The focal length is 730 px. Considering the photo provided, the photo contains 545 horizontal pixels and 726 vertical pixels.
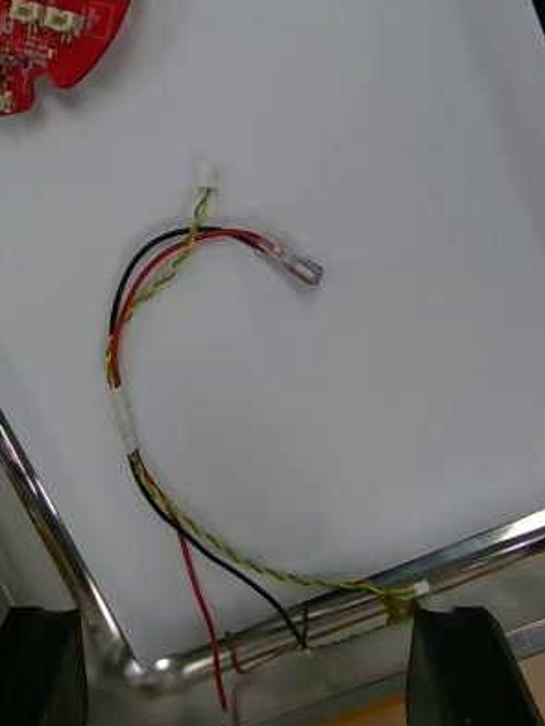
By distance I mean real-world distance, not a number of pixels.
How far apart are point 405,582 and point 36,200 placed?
18.3 cm

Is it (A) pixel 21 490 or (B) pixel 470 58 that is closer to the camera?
(B) pixel 470 58

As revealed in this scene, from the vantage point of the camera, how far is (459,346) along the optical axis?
246 millimetres

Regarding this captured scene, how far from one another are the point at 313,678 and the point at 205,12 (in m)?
0.222

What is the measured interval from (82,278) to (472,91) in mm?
138

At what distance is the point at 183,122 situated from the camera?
221mm

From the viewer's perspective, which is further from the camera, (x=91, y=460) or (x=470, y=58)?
(x=91, y=460)

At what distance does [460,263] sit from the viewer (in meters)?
0.237

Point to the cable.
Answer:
(128, 422)

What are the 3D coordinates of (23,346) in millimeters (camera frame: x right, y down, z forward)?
(-84, -6, 243)

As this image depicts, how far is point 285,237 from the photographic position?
23.3 centimetres

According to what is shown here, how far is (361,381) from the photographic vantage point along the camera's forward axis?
0.817 feet

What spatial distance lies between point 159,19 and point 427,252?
11.2 centimetres

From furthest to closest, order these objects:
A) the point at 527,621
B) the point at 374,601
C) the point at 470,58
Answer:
the point at 374,601
the point at 527,621
the point at 470,58

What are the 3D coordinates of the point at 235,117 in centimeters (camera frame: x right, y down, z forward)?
(-1.1, -7.7, 22.1)

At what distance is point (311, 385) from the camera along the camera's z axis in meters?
0.249

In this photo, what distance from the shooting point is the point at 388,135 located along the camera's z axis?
0.732ft

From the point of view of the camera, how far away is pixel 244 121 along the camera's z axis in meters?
0.221
